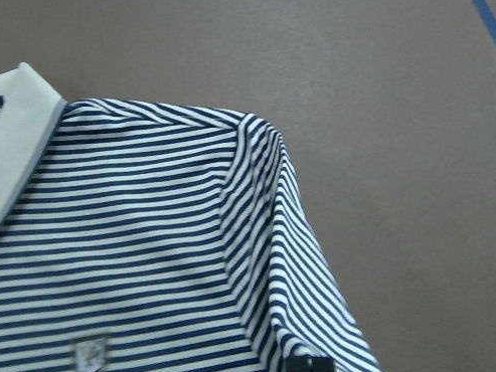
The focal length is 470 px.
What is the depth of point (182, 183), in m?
0.285
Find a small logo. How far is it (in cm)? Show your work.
Pixel: (91, 349)
Edge pixels: (73, 354), (107, 354)
Apparent size = 107 - 73 = 34 px
True size: about 1.8 cm
Distance = focal length * true size / apparent size = 470 * 1.8 / 34 = 24.9 cm
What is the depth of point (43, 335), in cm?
24.8
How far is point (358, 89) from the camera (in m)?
0.320
